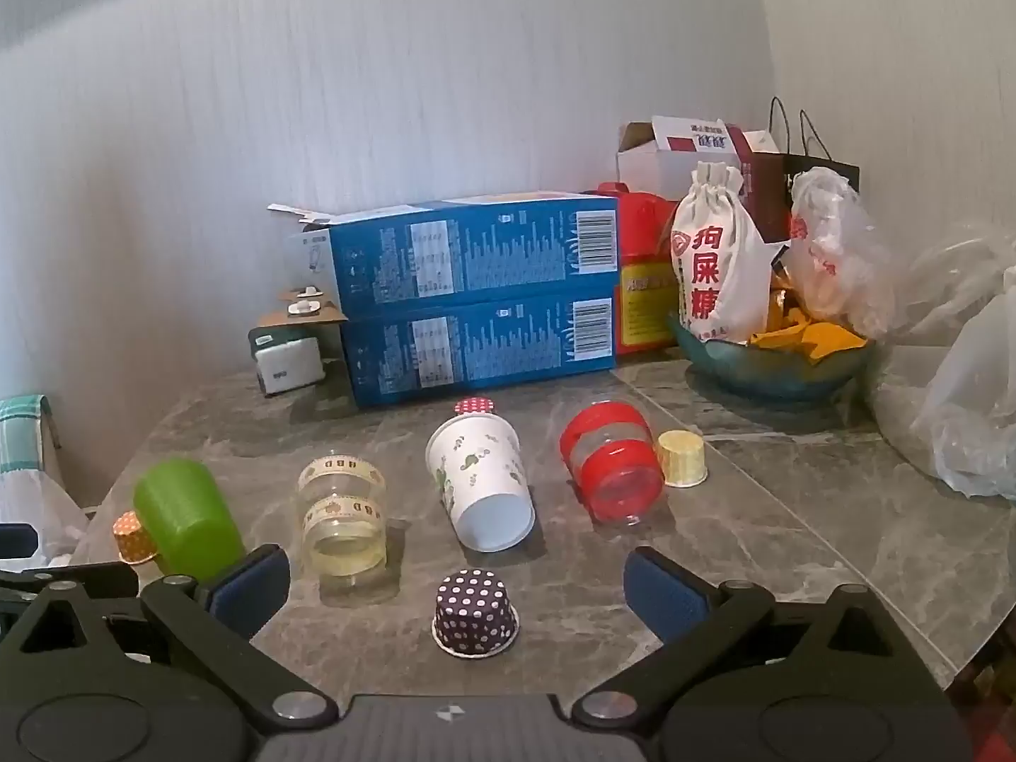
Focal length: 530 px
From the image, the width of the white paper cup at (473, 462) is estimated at 0.058 meters.
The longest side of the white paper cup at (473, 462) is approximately 0.099 meters.
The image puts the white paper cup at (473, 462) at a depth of 0.343 meters.
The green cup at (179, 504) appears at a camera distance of 0.328 meters.
